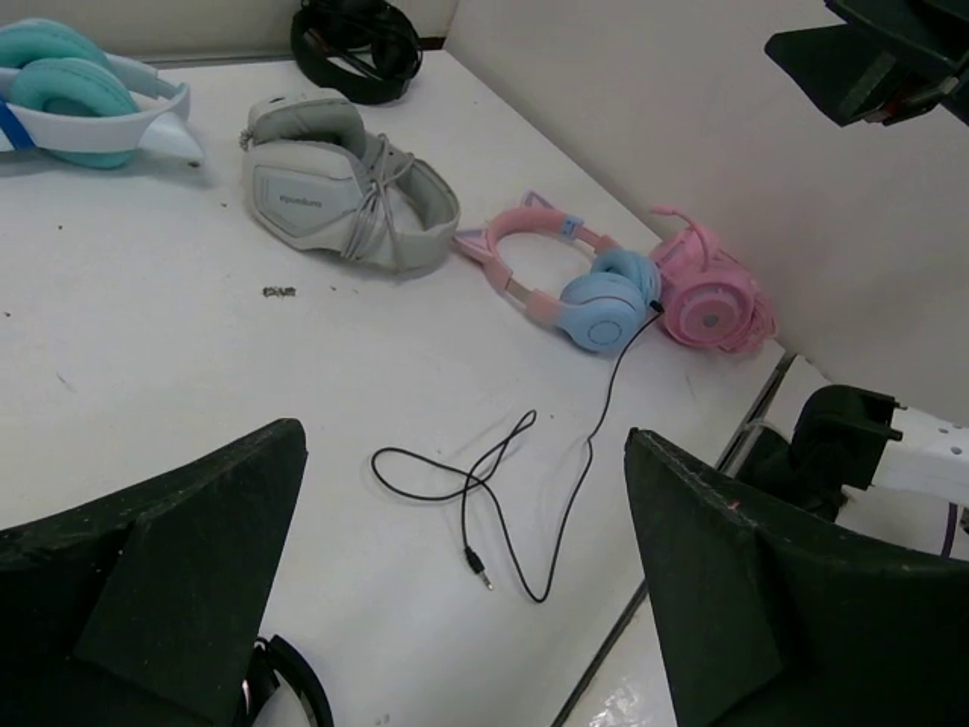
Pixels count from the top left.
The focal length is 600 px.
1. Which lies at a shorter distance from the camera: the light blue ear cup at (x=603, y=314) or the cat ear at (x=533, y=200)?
the light blue ear cup
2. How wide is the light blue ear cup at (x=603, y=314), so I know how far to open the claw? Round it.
approximately 8 cm
